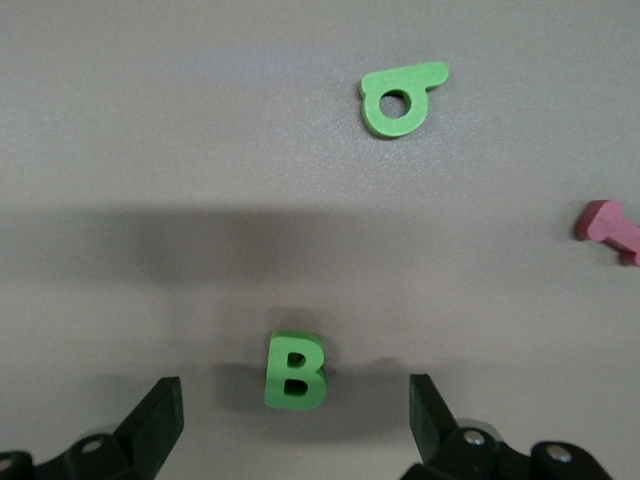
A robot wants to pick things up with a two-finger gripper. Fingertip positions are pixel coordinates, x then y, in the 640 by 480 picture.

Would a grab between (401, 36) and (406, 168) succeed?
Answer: Yes

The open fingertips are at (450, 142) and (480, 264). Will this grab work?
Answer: No

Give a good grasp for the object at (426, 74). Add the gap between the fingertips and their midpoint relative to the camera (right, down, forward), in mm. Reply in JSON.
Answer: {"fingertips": [[393, 39], [414, 162]], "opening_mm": 46, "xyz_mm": [32, -53, 147]}

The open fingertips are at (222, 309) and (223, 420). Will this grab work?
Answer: No

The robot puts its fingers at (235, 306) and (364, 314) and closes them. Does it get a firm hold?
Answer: No

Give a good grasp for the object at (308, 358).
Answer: [[240, 364], [352, 365]]

